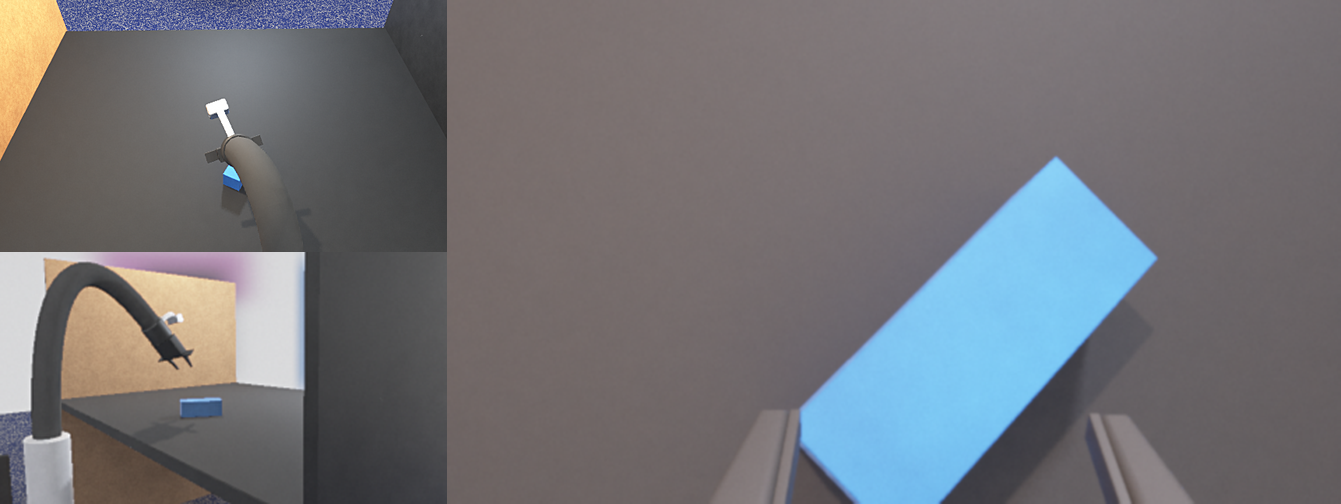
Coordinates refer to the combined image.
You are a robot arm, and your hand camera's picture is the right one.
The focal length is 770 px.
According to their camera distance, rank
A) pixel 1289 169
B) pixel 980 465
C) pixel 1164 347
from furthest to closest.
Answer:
pixel 1289 169, pixel 1164 347, pixel 980 465

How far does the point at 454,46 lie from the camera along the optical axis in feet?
0.912

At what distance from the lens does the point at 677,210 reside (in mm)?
279

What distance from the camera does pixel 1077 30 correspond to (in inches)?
12.76

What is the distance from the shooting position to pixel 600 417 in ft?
0.850

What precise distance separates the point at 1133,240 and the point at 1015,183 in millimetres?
63

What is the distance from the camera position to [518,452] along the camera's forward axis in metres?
0.252

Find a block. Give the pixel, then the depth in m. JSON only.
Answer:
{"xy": [972, 345], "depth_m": 0.238}

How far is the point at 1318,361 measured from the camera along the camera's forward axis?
30.9 cm

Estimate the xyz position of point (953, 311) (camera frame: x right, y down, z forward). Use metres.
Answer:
(0.018, 0.018, 0.239)

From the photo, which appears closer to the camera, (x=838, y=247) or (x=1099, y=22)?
(x=838, y=247)

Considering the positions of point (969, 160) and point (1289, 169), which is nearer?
point (969, 160)

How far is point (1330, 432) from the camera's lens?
30.3 centimetres

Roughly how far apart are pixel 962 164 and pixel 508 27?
0.177 metres

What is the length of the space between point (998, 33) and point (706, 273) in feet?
0.504

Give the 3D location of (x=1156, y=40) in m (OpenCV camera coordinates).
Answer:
(0.112, -0.091, 0.330)

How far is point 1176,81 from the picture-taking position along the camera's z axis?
327mm
